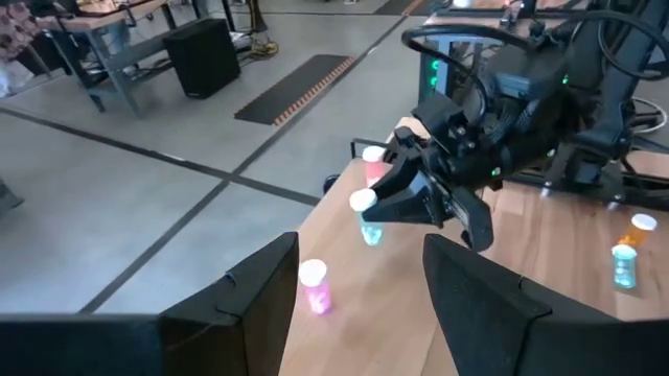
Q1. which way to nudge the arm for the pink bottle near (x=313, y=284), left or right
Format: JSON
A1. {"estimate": "left"}

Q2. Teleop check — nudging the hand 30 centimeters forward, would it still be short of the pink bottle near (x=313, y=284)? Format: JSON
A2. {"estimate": false}

